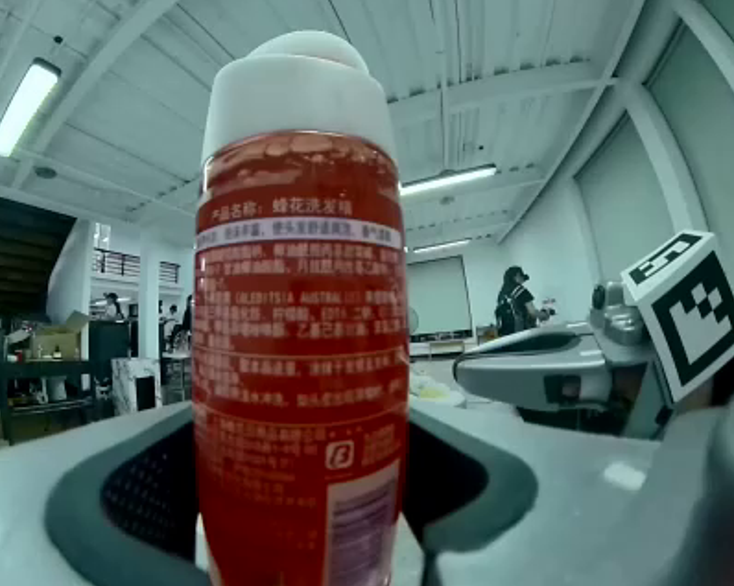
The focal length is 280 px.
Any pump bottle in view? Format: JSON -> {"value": false}
